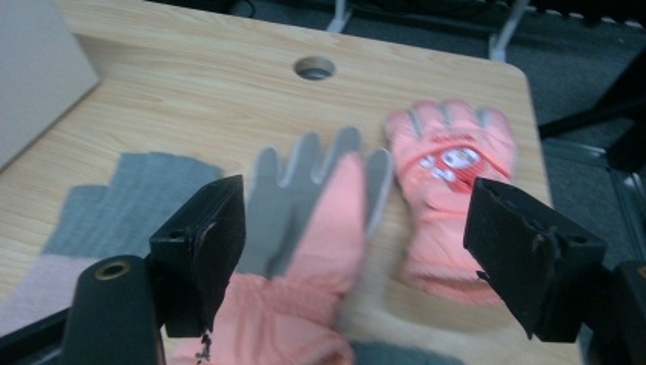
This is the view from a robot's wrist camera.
How far apart are point <526, 320> and point <98, 108> in real space, point to point? Answer: 40 centimeters
At what distance from the camera does point <224, 116> appear? Answer: 34 centimeters
Give me the range from the camera to point <201, 244>. Answer: 7 centimeters
Say the depth of point <204, 76>. Answer: 38 centimeters
From this vantage point, how far off is point <526, 320>? Answer: 7 centimeters
Could you estimate how far point <625, 280> is from the camera? Answer: 6 centimeters
